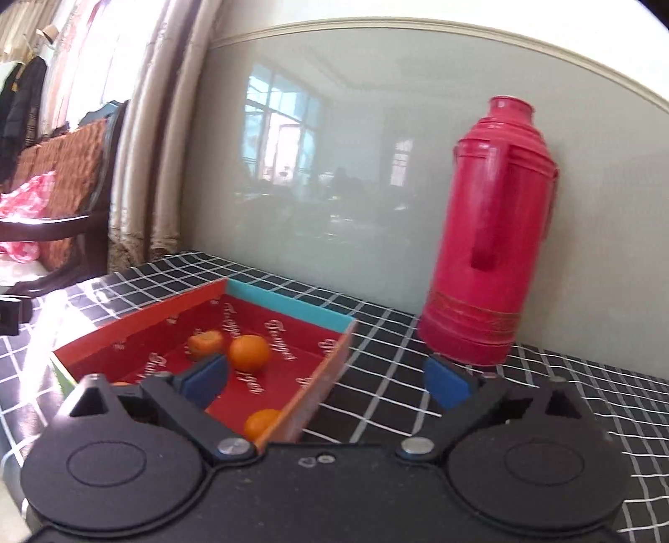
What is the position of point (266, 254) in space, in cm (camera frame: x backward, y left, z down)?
(-62.0, 12.0, -6.2)

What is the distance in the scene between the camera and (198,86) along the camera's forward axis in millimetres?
619

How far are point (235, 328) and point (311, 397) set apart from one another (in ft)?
0.581

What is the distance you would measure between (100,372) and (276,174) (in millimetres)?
485

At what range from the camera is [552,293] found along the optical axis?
42.2 cm

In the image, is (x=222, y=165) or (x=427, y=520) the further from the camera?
(x=222, y=165)

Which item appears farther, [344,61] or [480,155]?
[344,61]

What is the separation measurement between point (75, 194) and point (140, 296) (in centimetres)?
56.0

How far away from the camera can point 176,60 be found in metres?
0.502

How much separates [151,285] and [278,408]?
31.8 cm

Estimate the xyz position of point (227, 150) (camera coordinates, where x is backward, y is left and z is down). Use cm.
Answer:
(-61.4, 21.6, -29.5)

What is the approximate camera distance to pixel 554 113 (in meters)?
0.356

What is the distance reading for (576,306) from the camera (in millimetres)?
406

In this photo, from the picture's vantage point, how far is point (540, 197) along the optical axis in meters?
0.300

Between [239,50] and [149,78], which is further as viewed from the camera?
[239,50]

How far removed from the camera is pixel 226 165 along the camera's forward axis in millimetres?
622

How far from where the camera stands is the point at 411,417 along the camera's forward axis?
0.259m

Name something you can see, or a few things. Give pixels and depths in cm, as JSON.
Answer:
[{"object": "tall red thermos", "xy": [487, 234], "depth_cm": 30.6}, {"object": "shallow red cardboard box", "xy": [138, 324], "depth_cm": 24.1}]
